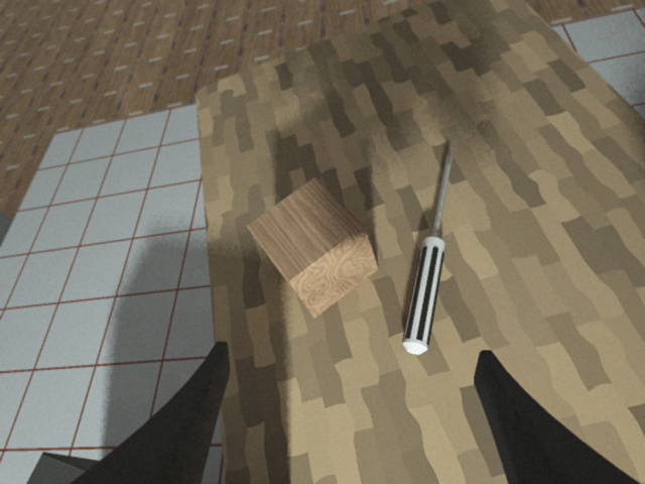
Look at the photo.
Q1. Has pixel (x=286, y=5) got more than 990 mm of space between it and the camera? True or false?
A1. true

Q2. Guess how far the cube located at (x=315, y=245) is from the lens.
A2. Measured from the camera, the cube located at (x=315, y=245) is 240 mm away.

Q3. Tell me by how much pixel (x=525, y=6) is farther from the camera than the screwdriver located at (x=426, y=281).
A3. The additional distance from the camera to pixel (x=525, y=6), beyond the screwdriver located at (x=426, y=281), is 128 mm.

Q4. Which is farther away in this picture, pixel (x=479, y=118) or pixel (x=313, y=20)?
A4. Between pixel (x=479, y=118) and pixel (x=313, y=20), the greater distance from the camera belongs to pixel (x=313, y=20).

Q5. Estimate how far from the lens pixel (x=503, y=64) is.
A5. Pixel (x=503, y=64) has a depth from the camera of 351 mm.

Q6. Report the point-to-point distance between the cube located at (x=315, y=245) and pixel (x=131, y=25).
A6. The Euclidean distance from the cube located at (x=315, y=245) to pixel (x=131, y=25) measures 2139 mm.

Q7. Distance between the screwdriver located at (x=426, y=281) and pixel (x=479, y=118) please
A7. Going straight from the screwdriver located at (x=426, y=281) to pixel (x=479, y=118) covers 150 mm.

